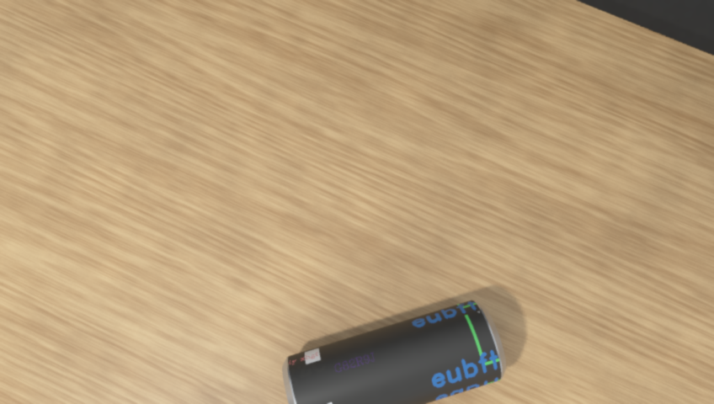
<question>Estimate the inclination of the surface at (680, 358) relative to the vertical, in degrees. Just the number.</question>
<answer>90</answer>
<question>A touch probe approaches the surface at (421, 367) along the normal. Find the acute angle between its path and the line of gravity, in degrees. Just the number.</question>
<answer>6</answer>
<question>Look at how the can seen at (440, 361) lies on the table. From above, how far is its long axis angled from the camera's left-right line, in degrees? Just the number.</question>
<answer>17</answer>
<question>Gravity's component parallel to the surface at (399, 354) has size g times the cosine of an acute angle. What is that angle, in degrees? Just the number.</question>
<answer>72</answer>
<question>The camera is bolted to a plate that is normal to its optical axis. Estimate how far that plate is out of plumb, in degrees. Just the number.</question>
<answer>78</answer>
